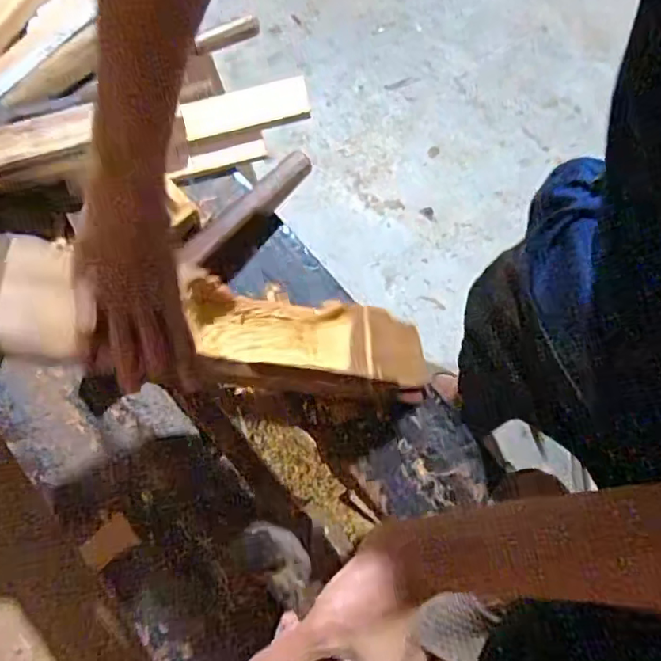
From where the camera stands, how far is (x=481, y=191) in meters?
1.371

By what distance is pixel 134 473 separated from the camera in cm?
57.9

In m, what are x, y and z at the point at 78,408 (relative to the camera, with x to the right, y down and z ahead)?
(-0.273, 0.085, 0.586)

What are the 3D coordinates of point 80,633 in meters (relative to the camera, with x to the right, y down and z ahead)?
(-0.393, 0.476, 0.849)

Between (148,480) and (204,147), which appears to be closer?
(148,480)

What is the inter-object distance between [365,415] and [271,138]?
39.69 inches

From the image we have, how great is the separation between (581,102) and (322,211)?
0.730 metres

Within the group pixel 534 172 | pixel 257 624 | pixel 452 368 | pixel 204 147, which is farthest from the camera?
pixel 534 172

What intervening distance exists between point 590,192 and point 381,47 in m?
1.262

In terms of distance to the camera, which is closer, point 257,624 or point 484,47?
point 257,624

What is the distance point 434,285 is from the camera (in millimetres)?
1329

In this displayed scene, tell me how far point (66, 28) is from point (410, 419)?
63.6cm

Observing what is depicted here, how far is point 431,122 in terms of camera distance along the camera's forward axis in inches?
55.98

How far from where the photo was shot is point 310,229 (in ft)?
4.411

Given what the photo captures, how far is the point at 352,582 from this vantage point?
31.0 centimetres

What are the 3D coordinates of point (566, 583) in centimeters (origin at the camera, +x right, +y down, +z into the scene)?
(12.5, 13.4, 30.1)

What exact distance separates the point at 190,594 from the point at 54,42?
67.2 centimetres

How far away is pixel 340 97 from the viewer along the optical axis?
1.433 m

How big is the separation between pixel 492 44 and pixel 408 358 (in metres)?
1.280

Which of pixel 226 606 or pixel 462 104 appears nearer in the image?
pixel 226 606

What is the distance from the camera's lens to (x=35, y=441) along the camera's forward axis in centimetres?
58.1

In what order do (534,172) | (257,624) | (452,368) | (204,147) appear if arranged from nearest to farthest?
(257,624)
(204,147)
(452,368)
(534,172)

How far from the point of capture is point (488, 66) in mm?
1490
